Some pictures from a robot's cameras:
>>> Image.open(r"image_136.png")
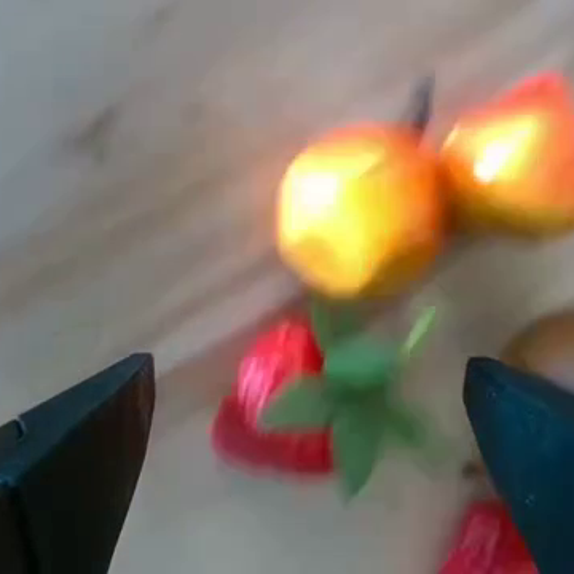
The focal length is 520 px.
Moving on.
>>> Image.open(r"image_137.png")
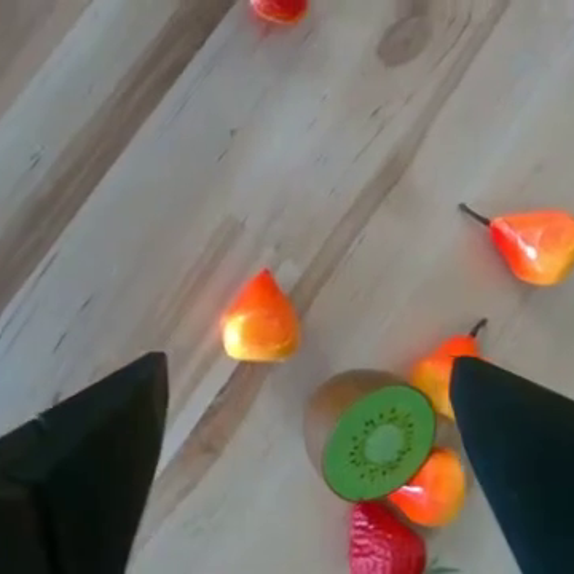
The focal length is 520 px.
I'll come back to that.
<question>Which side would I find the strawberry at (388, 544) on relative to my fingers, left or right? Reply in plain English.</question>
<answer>The side of the gripper that the strawberry at (388, 544) is on is the right.</answer>
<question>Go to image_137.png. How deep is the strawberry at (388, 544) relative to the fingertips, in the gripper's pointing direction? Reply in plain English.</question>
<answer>The forward distance from the fingertips along the tool axis to the strawberry at (388, 544) is 5.7 centimetres.</answer>
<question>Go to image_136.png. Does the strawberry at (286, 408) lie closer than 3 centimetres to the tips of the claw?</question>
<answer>Yes.</answer>
